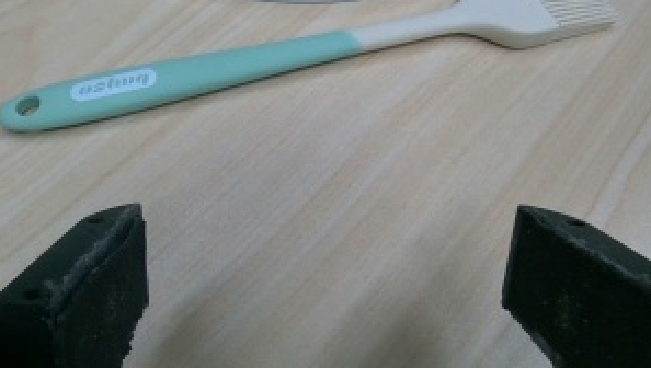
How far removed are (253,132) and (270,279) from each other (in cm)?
4.5

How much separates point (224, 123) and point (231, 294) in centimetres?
5.2

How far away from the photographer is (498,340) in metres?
0.120

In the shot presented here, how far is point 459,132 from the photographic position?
0.489 ft

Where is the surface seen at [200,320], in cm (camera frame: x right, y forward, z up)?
(-3.0, 11.2, -3.3)

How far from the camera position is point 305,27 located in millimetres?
162

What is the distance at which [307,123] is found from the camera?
143 millimetres

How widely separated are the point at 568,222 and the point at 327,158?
0.224 feet

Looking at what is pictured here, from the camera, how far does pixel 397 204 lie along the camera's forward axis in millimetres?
134

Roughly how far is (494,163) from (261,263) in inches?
2.96

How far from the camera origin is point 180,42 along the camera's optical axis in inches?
6.01

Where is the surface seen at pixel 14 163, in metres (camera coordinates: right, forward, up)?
(-0.087, 0.125, 0.006)

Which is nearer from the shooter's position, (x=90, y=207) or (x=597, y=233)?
(x=597, y=233)

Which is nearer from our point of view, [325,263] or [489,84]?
[325,263]

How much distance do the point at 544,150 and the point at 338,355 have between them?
0.293 ft

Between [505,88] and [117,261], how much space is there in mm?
132

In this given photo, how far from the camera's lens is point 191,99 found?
0.467ft

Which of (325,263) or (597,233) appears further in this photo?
(325,263)

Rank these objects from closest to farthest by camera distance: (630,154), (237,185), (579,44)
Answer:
(237,185) < (630,154) < (579,44)

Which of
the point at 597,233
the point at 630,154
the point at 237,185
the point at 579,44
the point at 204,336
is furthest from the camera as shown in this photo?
the point at 579,44

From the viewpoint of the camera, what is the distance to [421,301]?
0.401 feet

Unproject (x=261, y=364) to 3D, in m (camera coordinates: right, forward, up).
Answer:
(-0.015, 0.109, -0.043)

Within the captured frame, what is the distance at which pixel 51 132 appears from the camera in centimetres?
13.1
